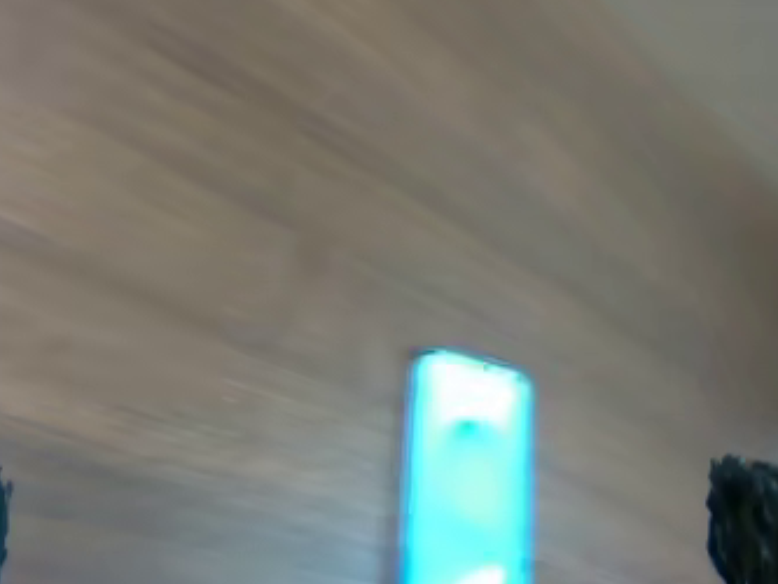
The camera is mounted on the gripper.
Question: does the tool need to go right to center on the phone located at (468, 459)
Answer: yes

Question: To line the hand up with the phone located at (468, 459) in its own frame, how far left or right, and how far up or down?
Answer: right by 4.1 cm, down by 16.1 cm

